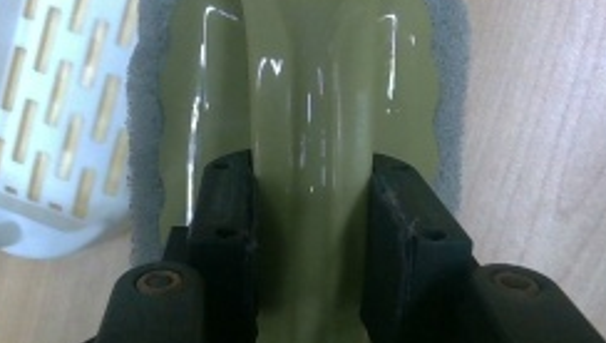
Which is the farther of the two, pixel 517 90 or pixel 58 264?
pixel 58 264

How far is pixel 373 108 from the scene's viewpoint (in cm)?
10.3

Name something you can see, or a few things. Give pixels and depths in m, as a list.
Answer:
- green scrubber (306, 132): 0.091 m
- white soap tray (38, 70): 0.175 m

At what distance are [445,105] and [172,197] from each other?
65 mm

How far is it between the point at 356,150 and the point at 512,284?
0.032m

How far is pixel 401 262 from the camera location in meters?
0.079

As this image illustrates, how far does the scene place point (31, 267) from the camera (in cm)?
19.4

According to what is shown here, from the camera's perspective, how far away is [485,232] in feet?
0.563

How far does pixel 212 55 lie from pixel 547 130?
11.2 cm

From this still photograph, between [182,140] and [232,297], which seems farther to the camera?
[182,140]

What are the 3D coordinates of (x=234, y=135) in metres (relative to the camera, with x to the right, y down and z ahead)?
(-0.013, -0.007, 0.103)

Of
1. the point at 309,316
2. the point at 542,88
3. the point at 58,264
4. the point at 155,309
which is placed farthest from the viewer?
the point at 58,264

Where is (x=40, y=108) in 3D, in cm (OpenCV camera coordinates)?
(-8.9, -2.1, 17.6)

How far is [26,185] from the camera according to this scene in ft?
0.582

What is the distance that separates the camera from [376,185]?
0.304 ft

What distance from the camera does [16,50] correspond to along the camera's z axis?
0.175 m

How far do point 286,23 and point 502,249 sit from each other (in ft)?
0.372

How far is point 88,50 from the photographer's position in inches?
6.78
